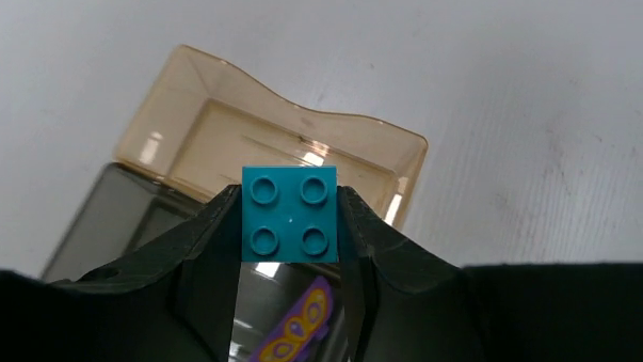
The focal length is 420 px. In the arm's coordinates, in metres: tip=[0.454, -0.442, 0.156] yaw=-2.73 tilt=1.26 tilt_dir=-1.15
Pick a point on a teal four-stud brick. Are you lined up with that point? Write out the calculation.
Teal four-stud brick: pixel (290, 213)
Spot straight below the gripper: (288, 194)
Error right in the picture ≈ 0.002 m
Error up in the picture ≈ -0.010 m
Picture right, in the arm's axes = (cos(yaw), sin(yaw)) = (cos(-2.73), sin(-2.73)) = (-0.916, -0.400)
Picture up, in the arm's axes = (-sin(yaw), cos(yaw)) = (0.400, -0.916)
Move = error right × picture right + error up × picture up = 0.002 × (-0.916, -0.400) + (-0.010) × (0.400, -0.916) = (-0.006, 0.008) m
Target = tip + move = (0.454, -0.442) + (-0.006, 0.008) = (0.448, -0.434) m
Length of the move = √((-0.006)² + 0.008²) = 0.010 m
Lined up (within 0.02 m)? 0.010 < 0.02, so yes
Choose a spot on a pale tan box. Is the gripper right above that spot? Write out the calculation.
Pale tan box: pixel (270, 138)
Spot straight below the gripper: (288, 194)
Error right in the picture ≈ -0.023 m
Error up in the picture ≈ 0.075 m
Picture right, in the arm's axes = (cos(yaw), sin(yaw)) = (cos(-2.73), sin(-2.73)) = (-0.916, -0.400)
Picture up, in the arm's axes = (-sin(yaw), cos(yaw)) = (0.400, -0.916)
Move = error right × picture right + error up × picture up = -0.023 × (-0.916, -0.400) + 0.075 × (0.400, -0.916) = (0.051, -0.059) m
Target = tip + move = (0.454, -0.442) + (0.051, -0.059) = (0.505, -0.501) m
Length of the move = √(0.051² + (-0.059)²) = 0.078 m
Lined up (within 0.02 m)? 0.078 ≥ 0.02, so no
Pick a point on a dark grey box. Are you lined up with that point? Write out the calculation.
Dark grey box: pixel (110, 218)
Spot straight below the gripper: (288, 194)
Error right in the picture ≈ -0.112 m
Error up in the picture ≈ 0.012 m, after correcting for the viewing angle (in raw pixels, the point is below the landing spot)
Picture right, in the arm's axes = (cos(yaw), sin(yaw)) = (cos(-2.73), sin(-2.73)) = (-0.916, -0.400)
Picture up, in the arm's axes = (-sin(yaw), cos(yaw)) = (0.400, -0.916)
Move = error right × picture right + error up × picture up = -0.112 × (-0.916, -0.400) + 0.012 × (0.400, -0.916) = (0.107, 0.034) m
Target = tip + move = (0.454, -0.442) + (0.107, 0.034) = (0.561, -0.408) m
Length of the move = √(0.107² + 0.034²) = 0.112 m
Lined up (within 0.02 m)? 0.112 ≥ 0.02, so no
